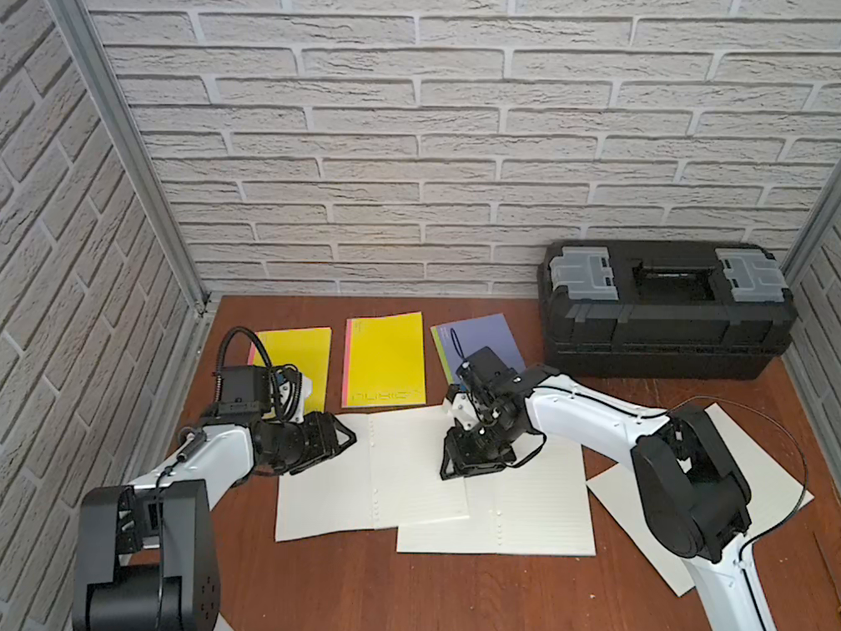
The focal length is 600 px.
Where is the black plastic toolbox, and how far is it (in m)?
(611, 309), 0.987 m
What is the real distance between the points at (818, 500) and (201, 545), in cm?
92.4
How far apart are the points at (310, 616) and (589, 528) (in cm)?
42.6
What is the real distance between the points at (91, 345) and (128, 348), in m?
0.111
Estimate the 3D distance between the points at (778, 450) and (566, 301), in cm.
44.2
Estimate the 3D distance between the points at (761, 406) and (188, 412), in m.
1.013
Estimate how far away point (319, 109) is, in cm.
96.6
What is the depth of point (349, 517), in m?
0.965
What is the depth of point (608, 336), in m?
1.004
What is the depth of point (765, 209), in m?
1.110
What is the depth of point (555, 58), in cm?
90.3
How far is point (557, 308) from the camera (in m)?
1.001
